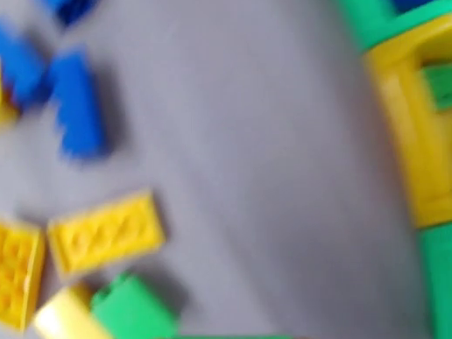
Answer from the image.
Question: Is the yellow lego at (x=122, y=229) too wide to go between the gripper's fingers at their full opening of 0.01m?
Answer: Yes.

Question: In the picture, is the blue brick at (x=22, y=64) further left or further right than the green lego at (x=129, y=310)?
Answer: left

Question: Is the blue brick at (x=22, y=64) sitting left or right of the yellow lego at (x=122, y=229) in the photo?
Answer: left

Question: In the image, does the yellow lego at (x=122, y=229) appear up or down from the blue brick at (x=22, y=64)?
Answer: down

